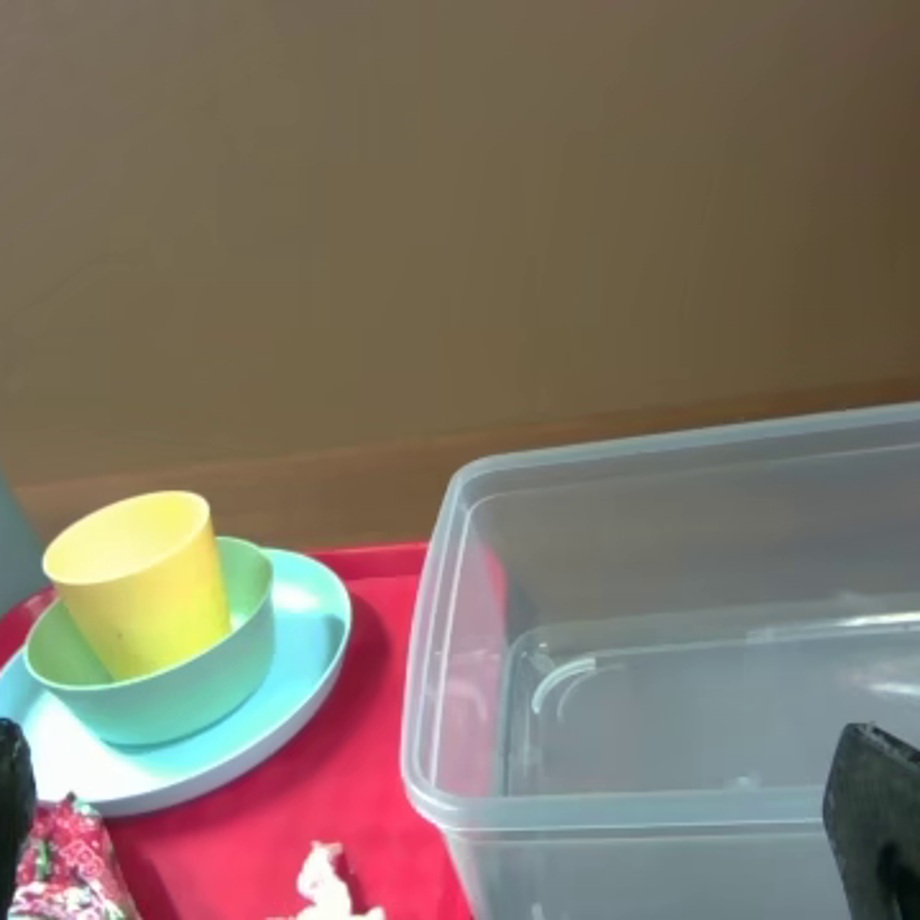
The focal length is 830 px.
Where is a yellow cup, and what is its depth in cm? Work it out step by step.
Pixel: (134, 563)
Endpoints: (71, 615), (215, 553)
Span in the image = sqrt((215 - 71)**2 + (615 - 553)**2) = 157 px
True span ~ 6.4 cm
Depth = focal length * true span / span in the image = 830 * 6.4 / 157 = 33.8 cm
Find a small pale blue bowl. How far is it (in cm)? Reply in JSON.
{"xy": [144, 711], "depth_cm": 35.2}
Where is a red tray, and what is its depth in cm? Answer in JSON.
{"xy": [213, 854], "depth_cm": 31.6}
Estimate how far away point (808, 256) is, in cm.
54.8
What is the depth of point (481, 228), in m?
0.568
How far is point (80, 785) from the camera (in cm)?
35.4
